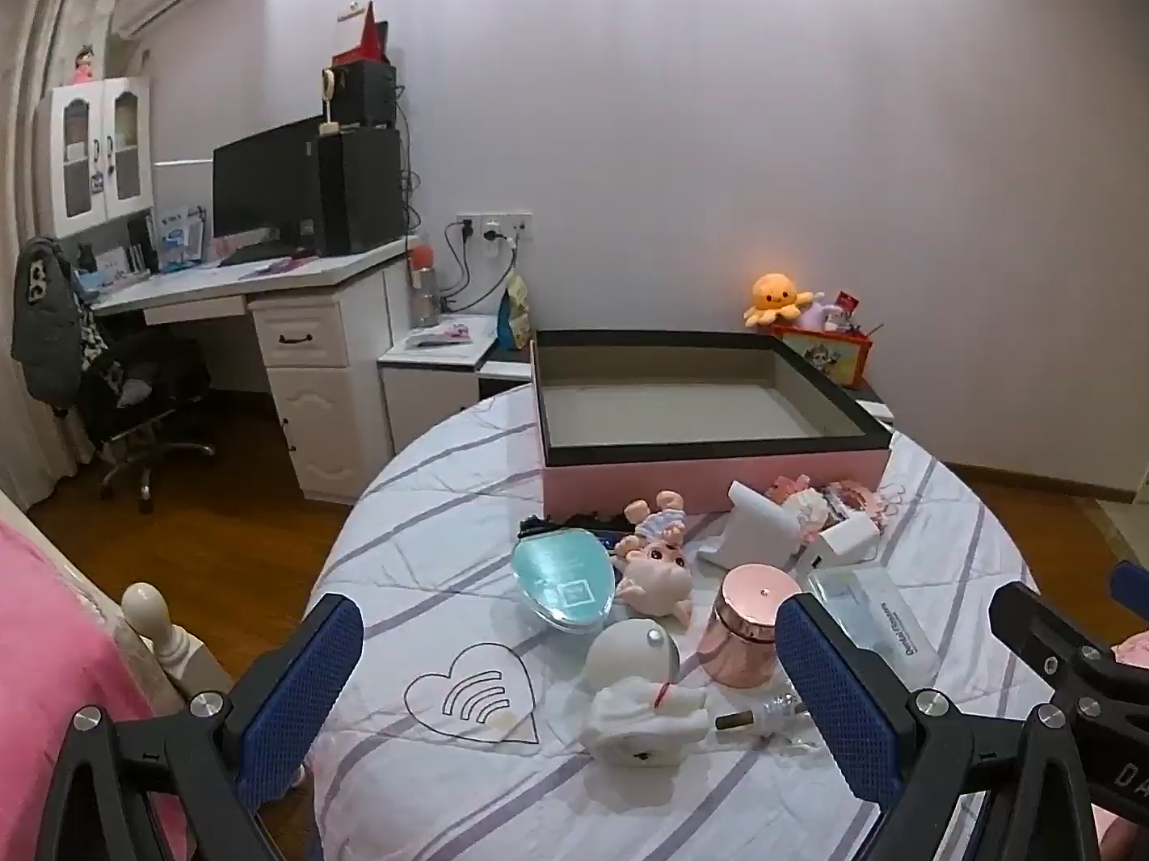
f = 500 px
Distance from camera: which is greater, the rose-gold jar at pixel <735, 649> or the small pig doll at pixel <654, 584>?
The small pig doll
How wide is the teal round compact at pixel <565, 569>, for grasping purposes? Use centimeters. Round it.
5 centimeters
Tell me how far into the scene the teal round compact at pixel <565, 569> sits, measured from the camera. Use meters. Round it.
0.26 meters
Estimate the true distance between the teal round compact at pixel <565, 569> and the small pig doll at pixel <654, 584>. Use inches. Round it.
2 inches
